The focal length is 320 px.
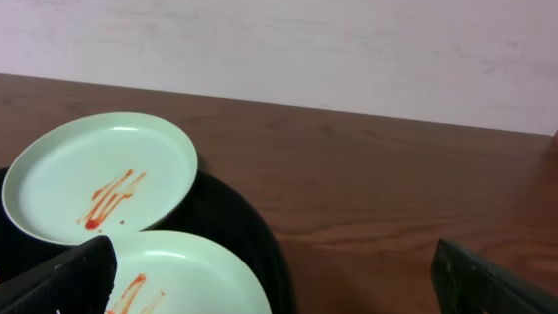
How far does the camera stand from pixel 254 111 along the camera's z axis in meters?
0.57

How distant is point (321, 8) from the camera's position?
0.52 m

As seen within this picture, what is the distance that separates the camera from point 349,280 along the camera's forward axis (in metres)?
0.30

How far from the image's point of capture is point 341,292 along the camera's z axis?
0.29 metres

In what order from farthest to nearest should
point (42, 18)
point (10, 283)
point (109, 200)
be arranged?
point (42, 18)
point (109, 200)
point (10, 283)

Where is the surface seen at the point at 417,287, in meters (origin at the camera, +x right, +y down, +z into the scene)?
(0.127, 0.120, 0.301)

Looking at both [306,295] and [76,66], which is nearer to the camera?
[306,295]

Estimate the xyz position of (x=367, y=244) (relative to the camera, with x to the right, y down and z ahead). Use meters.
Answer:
(0.091, 0.091, 0.339)

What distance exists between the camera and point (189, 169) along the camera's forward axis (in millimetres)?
352

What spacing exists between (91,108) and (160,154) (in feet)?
0.74

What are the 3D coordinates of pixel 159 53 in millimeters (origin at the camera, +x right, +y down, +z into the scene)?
(-213, -183, 559)

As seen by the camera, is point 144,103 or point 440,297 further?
point 144,103

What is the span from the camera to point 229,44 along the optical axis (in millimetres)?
548

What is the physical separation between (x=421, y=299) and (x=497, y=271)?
0.823 ft

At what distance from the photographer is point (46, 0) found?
0.51 metres

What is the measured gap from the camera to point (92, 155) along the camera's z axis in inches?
14.14

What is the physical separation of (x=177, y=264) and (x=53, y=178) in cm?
17.1

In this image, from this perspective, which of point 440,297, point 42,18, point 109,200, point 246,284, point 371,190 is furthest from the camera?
point 42,18

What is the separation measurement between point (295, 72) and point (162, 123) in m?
0.28

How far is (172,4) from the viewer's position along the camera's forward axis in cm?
51.4

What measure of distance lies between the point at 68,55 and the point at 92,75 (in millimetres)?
50

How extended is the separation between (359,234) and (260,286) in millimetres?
139

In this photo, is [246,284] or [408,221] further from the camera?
[408,221]
